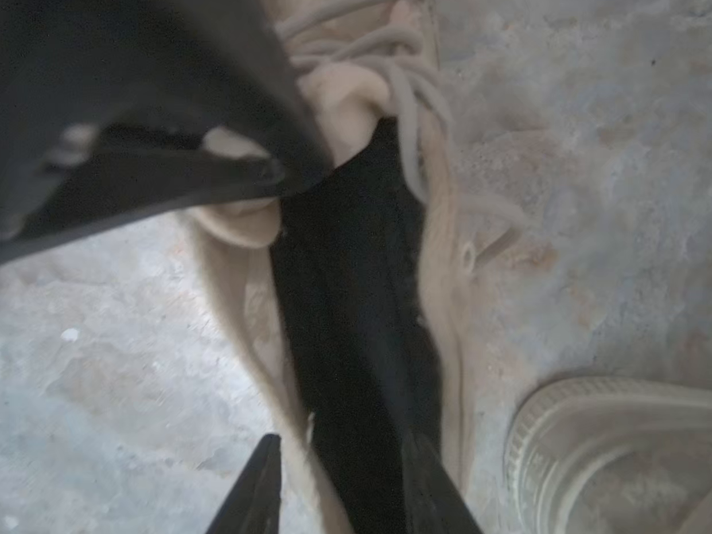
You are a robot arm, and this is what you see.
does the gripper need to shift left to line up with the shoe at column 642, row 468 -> No
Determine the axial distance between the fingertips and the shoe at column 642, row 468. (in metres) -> 0.024 m forward.
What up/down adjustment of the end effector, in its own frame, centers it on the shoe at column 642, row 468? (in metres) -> 0.042 m down.
